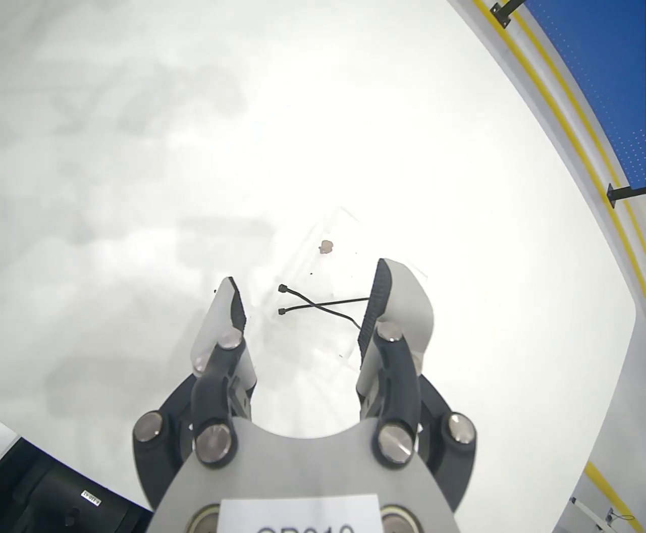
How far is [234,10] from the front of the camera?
206mm

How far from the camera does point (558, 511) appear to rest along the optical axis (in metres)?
0.318

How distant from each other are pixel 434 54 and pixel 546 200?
0.256 m

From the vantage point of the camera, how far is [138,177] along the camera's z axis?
177 millimetres

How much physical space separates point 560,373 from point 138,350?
0.512 metres

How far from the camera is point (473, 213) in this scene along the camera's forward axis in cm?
28.6

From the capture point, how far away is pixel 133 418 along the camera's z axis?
6.64 inches

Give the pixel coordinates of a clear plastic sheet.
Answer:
(349, 236)

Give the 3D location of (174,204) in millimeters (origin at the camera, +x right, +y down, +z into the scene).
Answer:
(-107, -48, 185)

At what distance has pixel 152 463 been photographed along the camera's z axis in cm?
6.7

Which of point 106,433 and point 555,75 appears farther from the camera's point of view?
point 555,75

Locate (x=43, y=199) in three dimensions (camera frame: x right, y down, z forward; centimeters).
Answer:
(-18.6, -4.7, 15.6)

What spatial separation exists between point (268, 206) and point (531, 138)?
39.6 cm

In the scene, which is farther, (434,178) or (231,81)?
(434,178)

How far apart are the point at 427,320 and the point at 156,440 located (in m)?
0.095

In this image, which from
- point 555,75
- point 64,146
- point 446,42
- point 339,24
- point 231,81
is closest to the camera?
point 64,146

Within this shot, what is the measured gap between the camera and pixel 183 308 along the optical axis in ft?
0.602

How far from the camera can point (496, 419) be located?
0.923 ft
